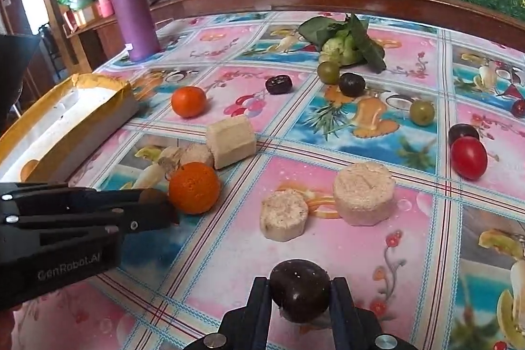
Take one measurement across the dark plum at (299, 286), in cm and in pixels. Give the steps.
Physical span ≈ 2.8 cm
Endpoints: (295, 323), (303, 259)
Apparent span = sqrt((303 - 295)^2 + (323 - 259)^2) = 64 px
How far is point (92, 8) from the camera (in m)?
1.198
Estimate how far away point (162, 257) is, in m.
0.171
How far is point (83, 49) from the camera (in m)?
1.432
